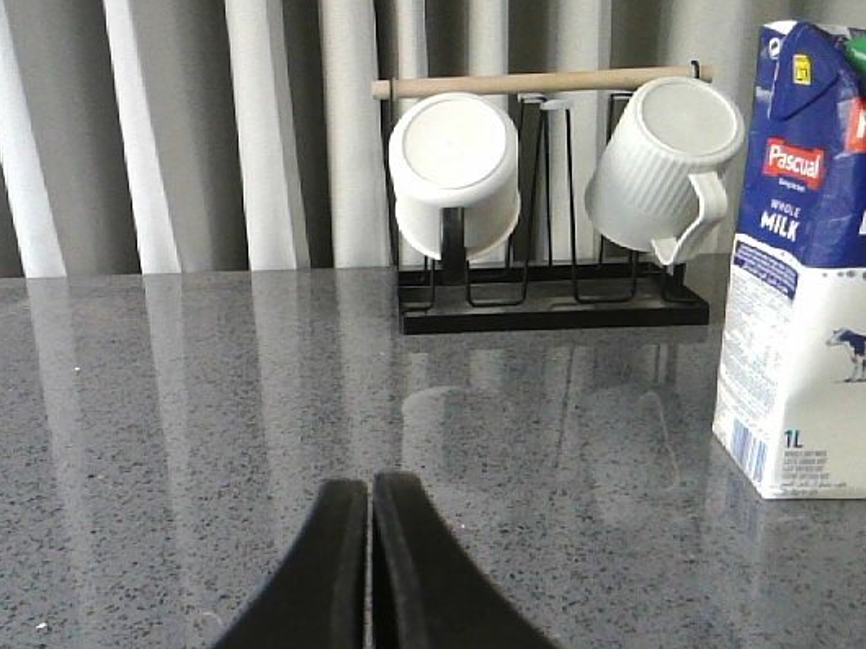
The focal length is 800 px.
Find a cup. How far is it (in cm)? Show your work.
Pixel: (656, 196)
Edge pixels: (634, 249), (708, 85)
Size in the image = sqrt((708 - 634)^2 + (249 - 85)^2) = 180 px
Real size: about 11.6 cm
Depth = focal length * real size / size in the image = 800 * 11.6 / 180 = 51.6 cm
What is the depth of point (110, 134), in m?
0.771
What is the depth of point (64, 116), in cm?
74.1
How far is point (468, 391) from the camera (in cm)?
48.4
